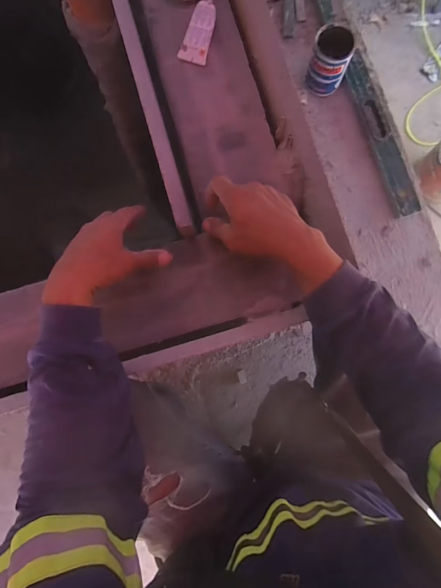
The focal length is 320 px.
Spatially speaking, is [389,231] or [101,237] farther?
[389,231]

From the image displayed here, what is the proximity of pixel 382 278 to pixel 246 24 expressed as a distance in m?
0.632

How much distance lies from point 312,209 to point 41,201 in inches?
70.34

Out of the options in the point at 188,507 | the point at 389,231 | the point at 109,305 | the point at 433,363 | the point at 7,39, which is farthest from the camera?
the point at 7,39

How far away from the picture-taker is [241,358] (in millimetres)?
812

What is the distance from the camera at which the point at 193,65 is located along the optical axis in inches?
19.77

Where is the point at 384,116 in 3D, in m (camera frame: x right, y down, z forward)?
(0.437, -0.471, 0.846)

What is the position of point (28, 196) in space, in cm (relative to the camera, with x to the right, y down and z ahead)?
(-105.9, -53.9, 173.0)

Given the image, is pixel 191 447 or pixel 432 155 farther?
pixel 432 155

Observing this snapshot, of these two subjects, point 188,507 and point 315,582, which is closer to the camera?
point 315,582

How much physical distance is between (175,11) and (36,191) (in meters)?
1.562

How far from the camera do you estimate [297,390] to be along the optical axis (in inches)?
20.74

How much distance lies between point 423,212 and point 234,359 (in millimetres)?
627

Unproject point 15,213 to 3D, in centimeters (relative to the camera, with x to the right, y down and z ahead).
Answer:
(-111.8, -43.6, 170.5)

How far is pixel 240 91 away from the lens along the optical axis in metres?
0.503

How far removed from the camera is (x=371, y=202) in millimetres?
837

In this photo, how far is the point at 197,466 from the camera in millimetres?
419

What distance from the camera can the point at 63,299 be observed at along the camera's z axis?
0.332 meters

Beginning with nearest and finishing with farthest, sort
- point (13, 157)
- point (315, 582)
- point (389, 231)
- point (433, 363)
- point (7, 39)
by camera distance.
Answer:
point (315, 582) → point (433, 363) → point (389, 231) → point (7, 39) → point (13, 157)

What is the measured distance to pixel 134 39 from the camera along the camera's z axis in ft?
1.516

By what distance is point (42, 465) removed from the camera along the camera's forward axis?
301 millimetres

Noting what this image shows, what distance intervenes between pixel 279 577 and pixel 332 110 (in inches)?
38.84

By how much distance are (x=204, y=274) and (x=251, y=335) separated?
4.68 inches
